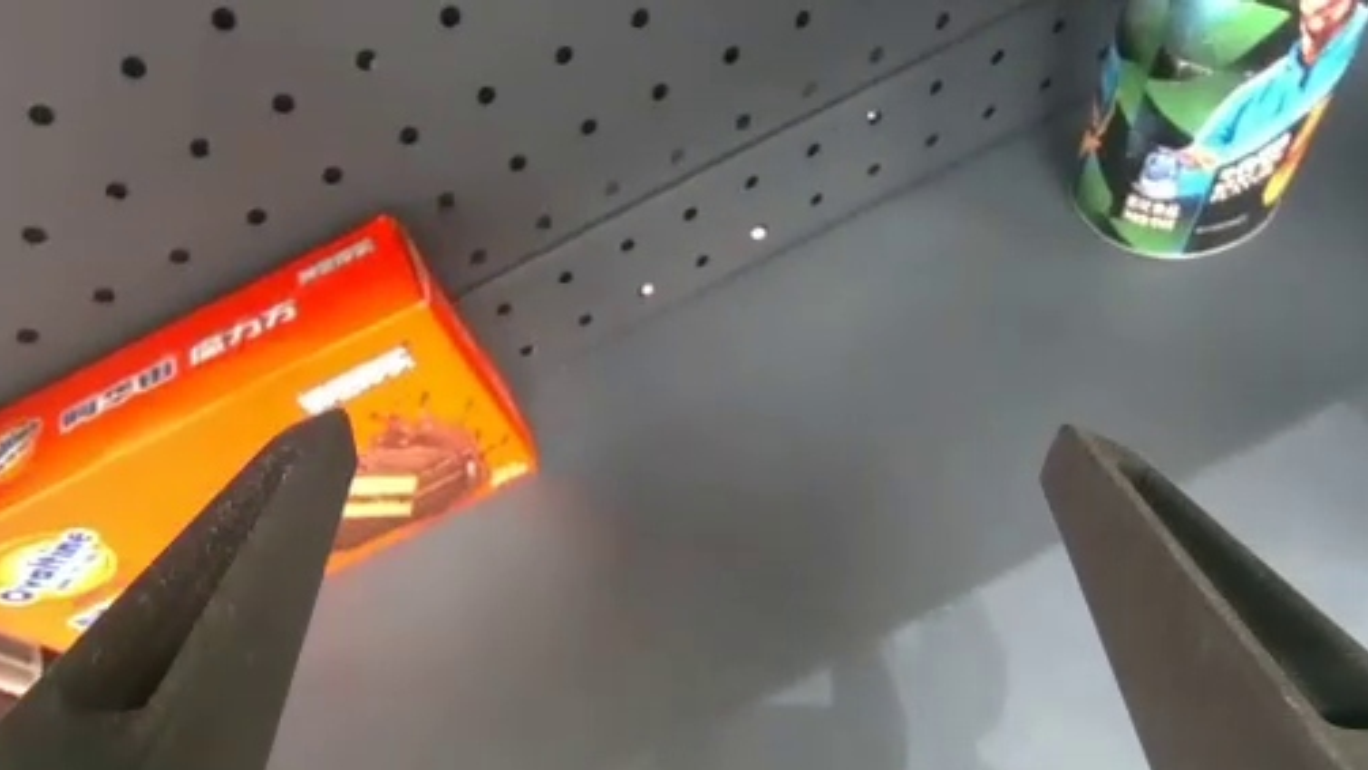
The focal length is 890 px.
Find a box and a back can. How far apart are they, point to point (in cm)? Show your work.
Box: pixel (221, 409), depth ≈ 24.4 cm
Back can: pixel (1200, 123), depth ≈ 25.6 cm
Difference in the image plane ≈ 29.2 cm
Depth difference = 25.6 - 24.4 = 1.2 cm
Total distance = sqrt(difference in the image plane^2 + depth difference^2) = sqrt(29.2^2 + 1.2^2) = 29.2 cm
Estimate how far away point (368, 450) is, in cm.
28.2
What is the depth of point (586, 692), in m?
0.287
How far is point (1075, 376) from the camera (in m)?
0.300
